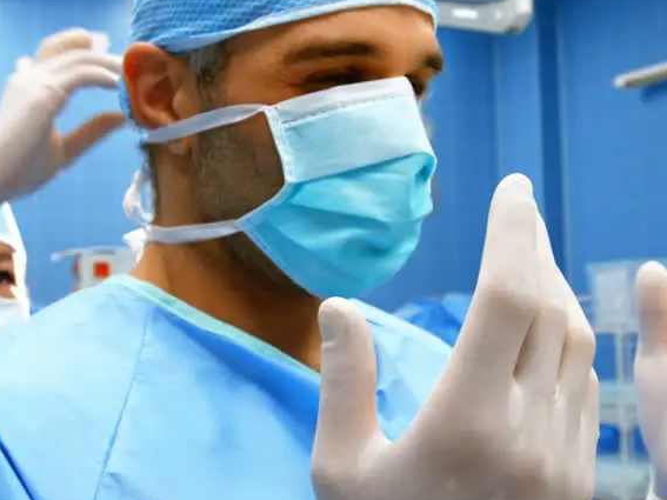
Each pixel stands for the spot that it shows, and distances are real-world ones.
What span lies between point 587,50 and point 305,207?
416 cm

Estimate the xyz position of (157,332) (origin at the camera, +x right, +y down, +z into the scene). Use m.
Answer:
(-0.16, 0.08, 0.94)

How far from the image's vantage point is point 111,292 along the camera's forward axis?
99 centimetres

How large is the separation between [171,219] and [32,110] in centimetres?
48

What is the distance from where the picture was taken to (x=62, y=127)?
451 cm

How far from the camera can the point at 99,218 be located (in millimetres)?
4519

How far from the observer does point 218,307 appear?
99 cm

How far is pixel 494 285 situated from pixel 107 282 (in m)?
0.50

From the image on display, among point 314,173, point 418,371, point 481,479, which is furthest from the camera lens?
point 418,371

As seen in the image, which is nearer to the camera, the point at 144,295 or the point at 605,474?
the point at 144,295

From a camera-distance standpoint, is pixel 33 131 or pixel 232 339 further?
pixel 33 131

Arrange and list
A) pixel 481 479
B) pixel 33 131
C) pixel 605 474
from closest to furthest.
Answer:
pixel 481 479, pixel 33 131, pixel 605 474

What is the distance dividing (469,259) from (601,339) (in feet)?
2.64

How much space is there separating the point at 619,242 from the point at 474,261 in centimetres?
75

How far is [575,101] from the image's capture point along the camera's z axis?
4911 mm

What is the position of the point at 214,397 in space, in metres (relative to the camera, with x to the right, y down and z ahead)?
(-0.11, 0.13, 0.91)

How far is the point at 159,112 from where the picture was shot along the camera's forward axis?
1.00 meters

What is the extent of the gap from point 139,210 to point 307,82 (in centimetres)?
26

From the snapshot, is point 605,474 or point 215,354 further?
point 605,474

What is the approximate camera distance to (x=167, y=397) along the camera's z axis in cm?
89

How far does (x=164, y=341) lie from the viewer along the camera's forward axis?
3.07 feet

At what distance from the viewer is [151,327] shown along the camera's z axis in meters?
0.95

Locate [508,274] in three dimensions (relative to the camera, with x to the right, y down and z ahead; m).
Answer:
(0.10, 0.01, 0.63)
